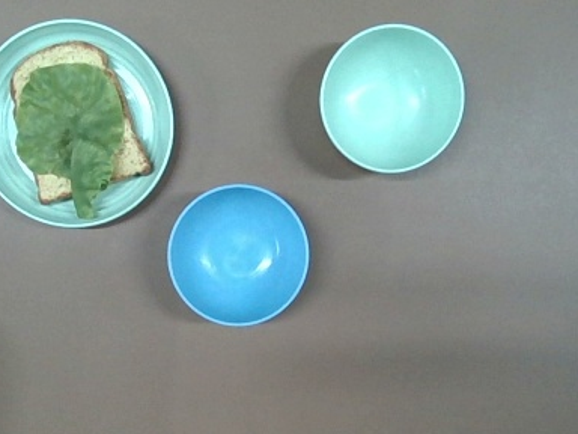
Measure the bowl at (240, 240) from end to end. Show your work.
True span ≈ 13.7 cm
Edge pixels: (238, 184), (238, 326)
Apparent span = 326 - 184 = 142 px
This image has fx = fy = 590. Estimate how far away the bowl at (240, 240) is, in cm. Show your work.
Distance from the camera = focal length * true span / apparent span = 590 * 13.7 / 142 = 56.9 cm
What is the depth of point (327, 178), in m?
0.60
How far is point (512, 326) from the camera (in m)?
0.62
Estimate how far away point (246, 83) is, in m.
0.59
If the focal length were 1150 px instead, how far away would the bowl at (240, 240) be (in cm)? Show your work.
Distance from the camera = focal length * true span / apparent span = 1150 * 13.7 / 142 = 111.0 cm
